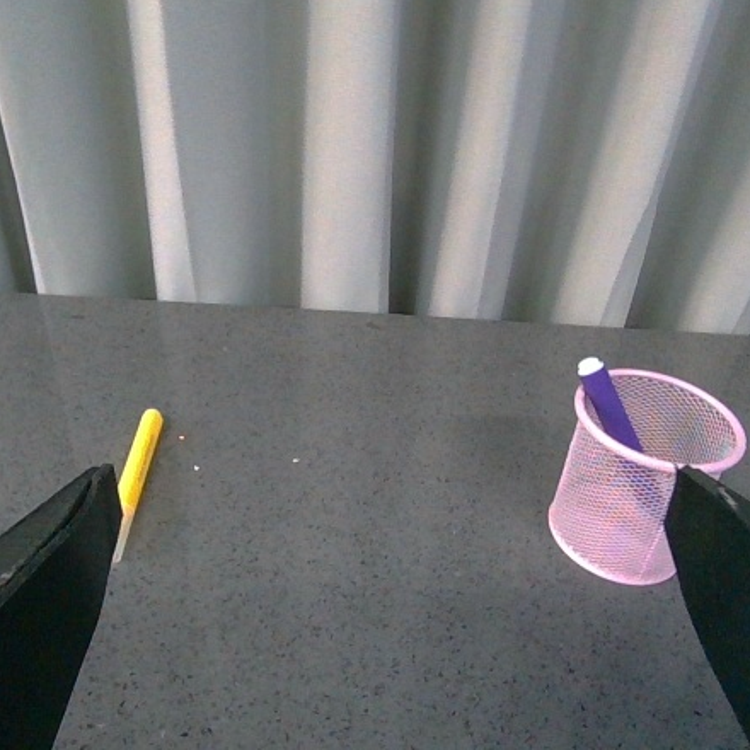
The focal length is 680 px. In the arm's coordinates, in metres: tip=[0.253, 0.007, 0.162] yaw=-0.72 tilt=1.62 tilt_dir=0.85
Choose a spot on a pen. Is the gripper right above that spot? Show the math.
Pen: pixel (609, 404)
Going straight down, the gripper lands: below the picture
Gap right in the picture ≈ 0.158 m
Gap up in the picture ≈ 0.248 m
Picture right, in the arm's axes = (cos(yaw), sin(yaw)) = (cos(-0.72), sin(-0.72)) = (0.752, -0.659)
Picture up, in the arm's axes = (-sin(yaw), cos(yaw)) = (0.659, 0.752)
Move = gap right × picture right + gap up × picture up = 0.158 × (0.752, -0.659) + 0.248 × (0.659, 0.752) = (0.282, 0.082) m
New position = tip + move = (0.253, 0.007) + (0.282, 0.082) = (0.535, 0.089) m
Distance to move = √(0.282² + 0.082²) = 0.294 m
Lined up (within 0.02 m)? 0.294 ≥ 0.02, so no
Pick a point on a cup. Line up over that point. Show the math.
Cup: pixel (636, 478)
Going straight down, the gripper lands: below the picture
Gap right in the picture ≈ 0.162 m
Gap up in the picture ≈ 0.206 m
Picture right, in the arm's axes = (cos(yaw), sin(yaw)) = (cos(-0.72), sin(-0.72)) = (0.752, -0.659)
Picture up, in the arm's axes = (-sin(yaw), cos(yaw)) = (0.659, 0.752)
Move = gap right × picture right + gap up × picture up = 0.162 × (0.752, -0.659) + 0.206 × (0.659, 0.752) = (0.258, 0.048) m
New position = tip + move = (0.253, 0.007) + (0.258, 0.048) = (0.511, 0.055) m
Distance to move = √(0.258² + 0.048²) = 0.262 m
Already lined up (within 0.02 m)? 0.262 ≥ 0.02, so no
